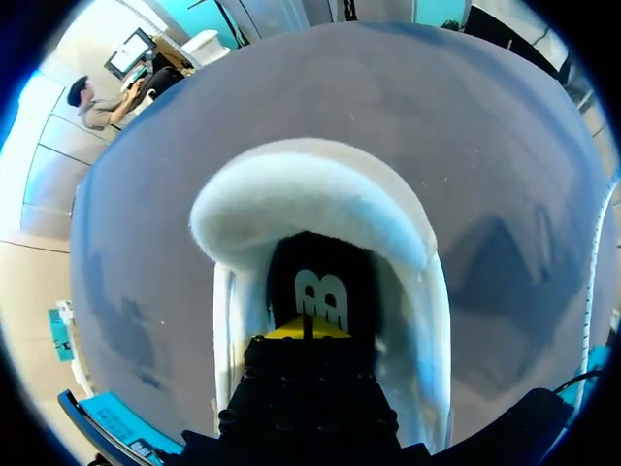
Question: Work out how far the spot at pixel x=156, y=155 is from the camera's viewpoint.
(A) 11.2cm
(B) 21.0cm
(C) 73.9cm
(D) 39.4cm
Answer: B

Question: Guess how far the spot at pixel x=142, y=186 is from the lens.
(A) 13.4cm
(B) 20.9cm
(C) 32.4cm
(D) 50.2cm
Answer: B

Question: how much deeper in the frame is the spot at pixel x=425, y=184 than the black insole at x=316, y=276
(A) 2.1cm
(B) 7.4cm
(C) 1.1cm
(D) 3.9cm
Answer: D

